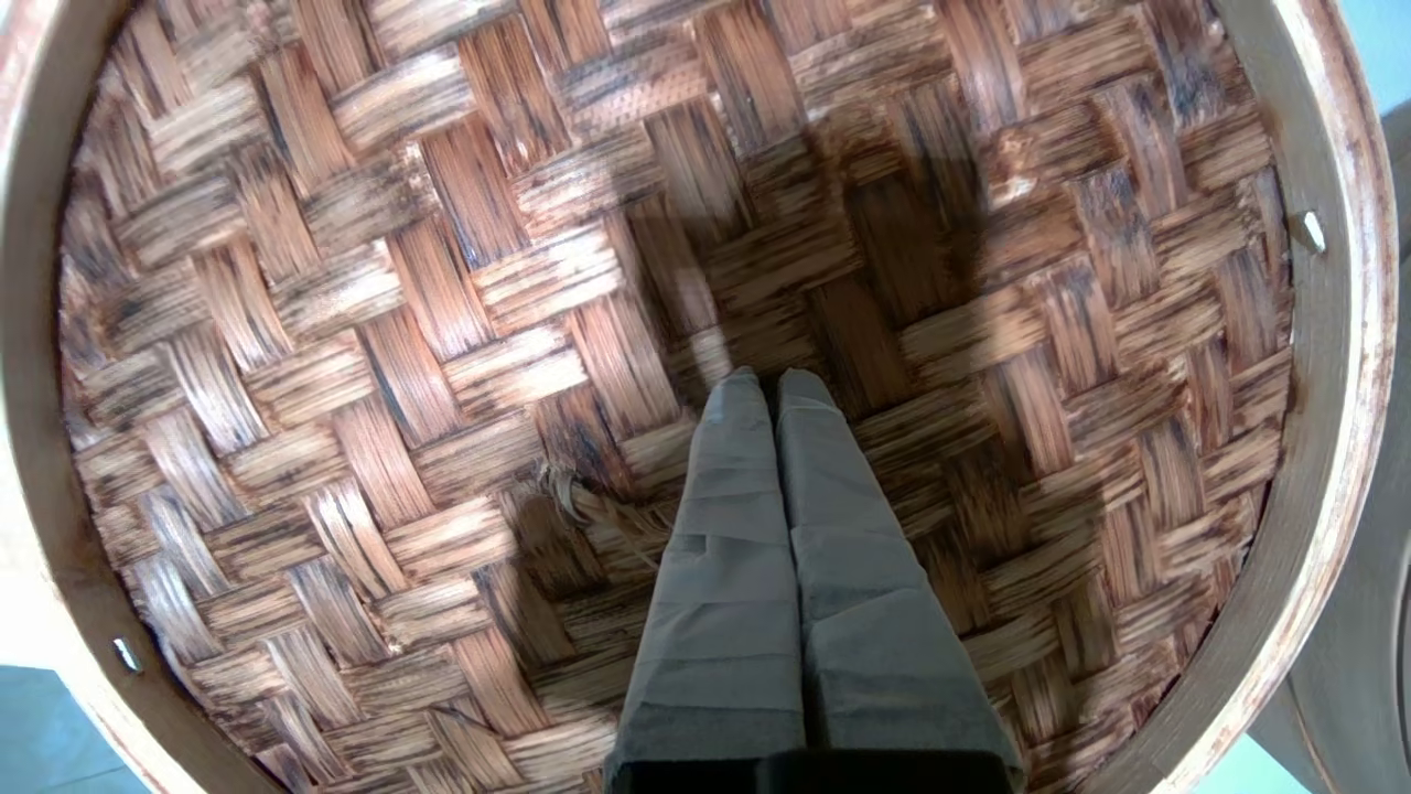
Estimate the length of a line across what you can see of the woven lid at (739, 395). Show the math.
Physical size ≈ 25.0 cm
Opposite edges: (66, 395), (1286, 395)
Size in the image = 1286 − 66 = 1220 px
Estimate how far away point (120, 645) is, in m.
0.150
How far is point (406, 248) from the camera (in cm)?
13.0
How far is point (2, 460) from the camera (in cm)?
13.6
